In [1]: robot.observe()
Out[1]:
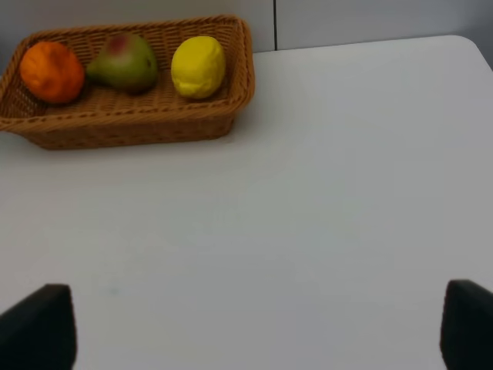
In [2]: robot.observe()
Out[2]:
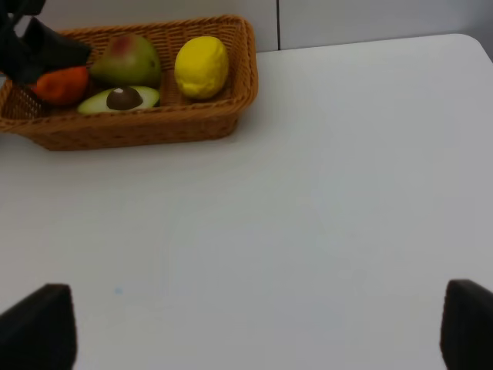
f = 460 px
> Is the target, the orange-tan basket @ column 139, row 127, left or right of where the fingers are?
Left
